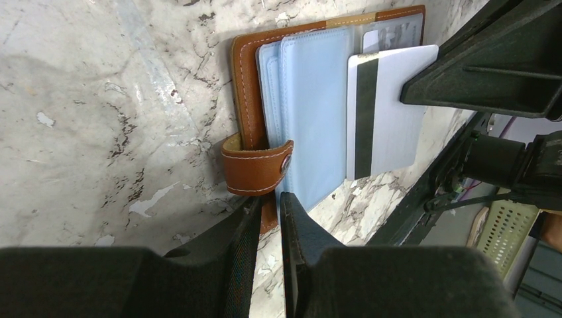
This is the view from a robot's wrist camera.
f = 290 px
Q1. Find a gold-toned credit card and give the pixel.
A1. This photo doesn't show any gold-toned credit card.

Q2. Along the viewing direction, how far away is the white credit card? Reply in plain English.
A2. The distance from the camera to the white credit card is 7.2 inches.

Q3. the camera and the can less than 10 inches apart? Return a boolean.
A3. No can in view, so I can't say.

